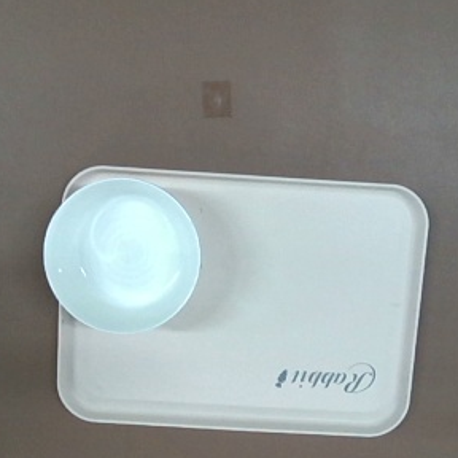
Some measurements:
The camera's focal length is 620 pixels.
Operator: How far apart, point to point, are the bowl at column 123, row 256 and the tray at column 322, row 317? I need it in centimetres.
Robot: 17.7 cm
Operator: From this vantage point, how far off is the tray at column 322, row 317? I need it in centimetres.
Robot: 53.2 cm
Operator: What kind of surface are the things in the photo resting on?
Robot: A plain brown surface
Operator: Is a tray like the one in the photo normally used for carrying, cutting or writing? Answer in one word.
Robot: Carrying
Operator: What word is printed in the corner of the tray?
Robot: Rabbit
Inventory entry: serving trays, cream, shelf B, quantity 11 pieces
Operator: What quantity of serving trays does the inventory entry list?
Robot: 11 pieces
